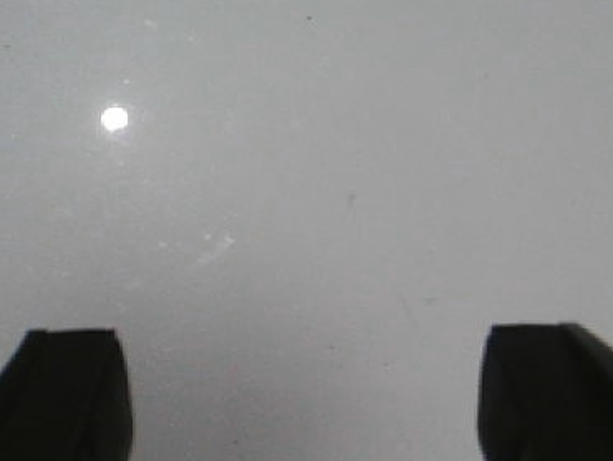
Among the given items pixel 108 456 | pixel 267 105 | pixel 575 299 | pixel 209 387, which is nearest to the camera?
pixel 108 456

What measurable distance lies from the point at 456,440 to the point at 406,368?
0.035 meters

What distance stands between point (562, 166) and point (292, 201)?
0.137 meters

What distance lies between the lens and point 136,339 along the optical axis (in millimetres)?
367

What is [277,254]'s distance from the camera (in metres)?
0.386

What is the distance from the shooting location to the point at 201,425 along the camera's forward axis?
0.354m

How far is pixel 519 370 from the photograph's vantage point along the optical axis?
10.4 cm

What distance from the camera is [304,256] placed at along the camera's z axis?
387mm

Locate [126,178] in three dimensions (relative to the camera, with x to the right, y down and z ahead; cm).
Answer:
(-8.8, -2.6, 39.8)

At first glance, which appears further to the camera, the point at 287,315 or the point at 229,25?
the point at 229,25

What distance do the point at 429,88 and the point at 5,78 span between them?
22.2 centimetres

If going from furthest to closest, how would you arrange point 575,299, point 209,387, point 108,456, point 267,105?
point 267,105 > point 575,299 > point 209,387 > point 108,456

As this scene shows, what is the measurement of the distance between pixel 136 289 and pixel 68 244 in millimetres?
40

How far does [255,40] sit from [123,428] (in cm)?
34.8

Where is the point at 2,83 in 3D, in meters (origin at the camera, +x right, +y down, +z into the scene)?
(-0.158, -0.076, 0.417)

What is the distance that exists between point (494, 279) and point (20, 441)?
1.051 ft

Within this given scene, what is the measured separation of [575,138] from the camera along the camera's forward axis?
0.420m

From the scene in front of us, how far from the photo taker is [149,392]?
359 millimetres

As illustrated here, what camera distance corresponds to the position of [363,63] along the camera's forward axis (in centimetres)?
43.3

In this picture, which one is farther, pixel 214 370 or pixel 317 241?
pixel 317 241

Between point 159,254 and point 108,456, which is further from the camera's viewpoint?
point 159,254

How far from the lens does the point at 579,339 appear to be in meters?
0.108

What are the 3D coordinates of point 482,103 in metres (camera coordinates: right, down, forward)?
(0.092, -0.066, 0.426)
